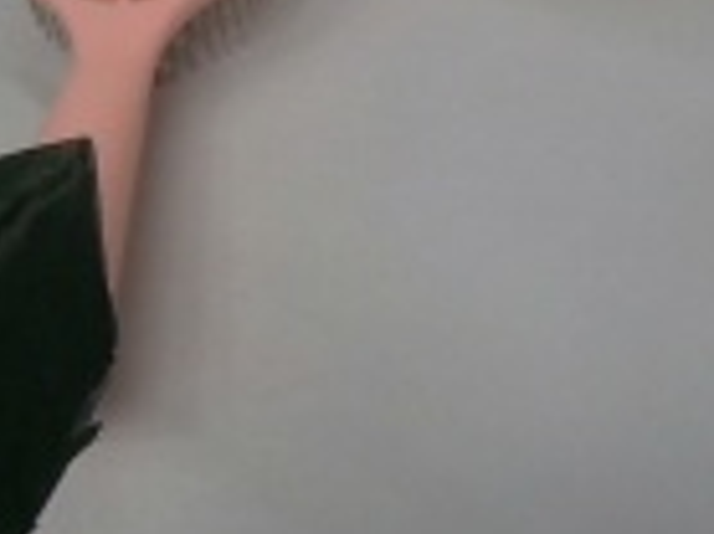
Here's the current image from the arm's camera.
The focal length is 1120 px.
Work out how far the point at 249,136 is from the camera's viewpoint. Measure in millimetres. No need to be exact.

281

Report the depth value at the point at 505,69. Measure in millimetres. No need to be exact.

285

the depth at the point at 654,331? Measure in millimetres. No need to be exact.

232

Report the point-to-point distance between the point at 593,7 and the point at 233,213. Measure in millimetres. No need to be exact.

114

